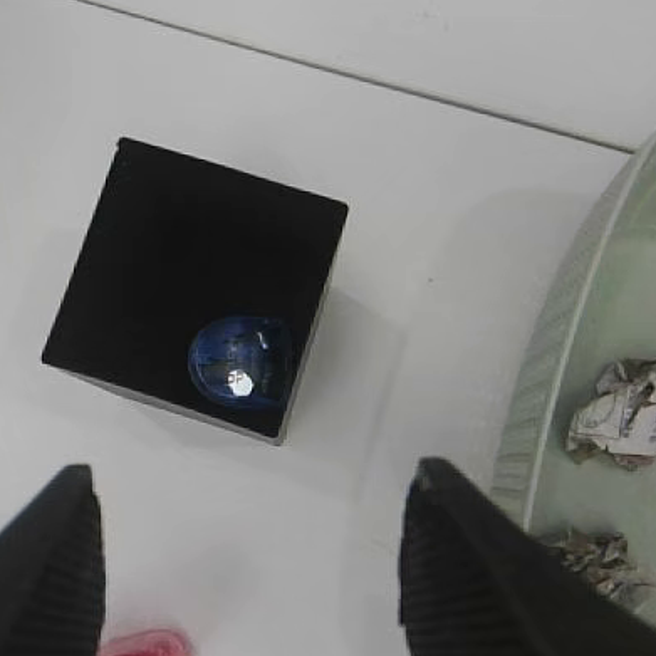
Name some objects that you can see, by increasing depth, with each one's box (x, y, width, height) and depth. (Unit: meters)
dark blue ball: [188, 315, 106, 94]; 0.225 m
black box: [42, 139, 305, 304]; 0.239 m

